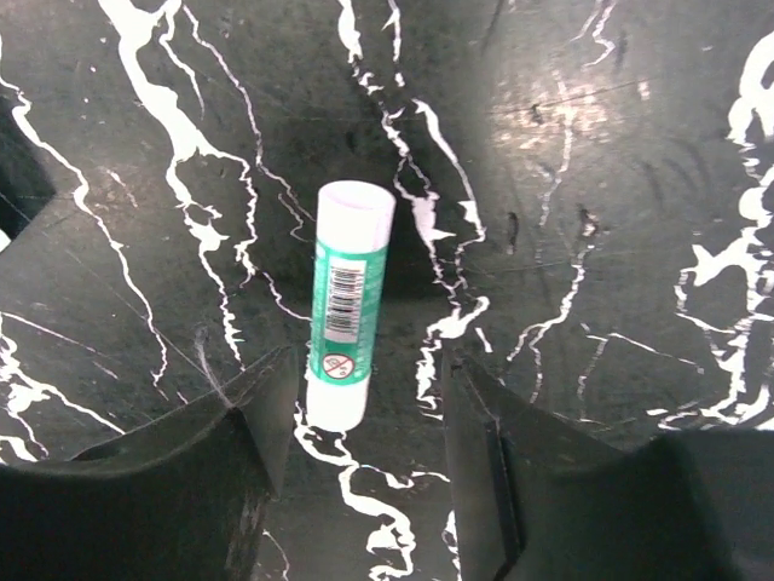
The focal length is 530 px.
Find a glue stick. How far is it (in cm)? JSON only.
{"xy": [356, 202], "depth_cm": 13.4}
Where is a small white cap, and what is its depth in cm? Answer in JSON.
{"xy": [338, 402], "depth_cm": 16.7}
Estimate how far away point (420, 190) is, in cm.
14.7
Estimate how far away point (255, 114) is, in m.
0.14
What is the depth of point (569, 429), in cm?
8.5
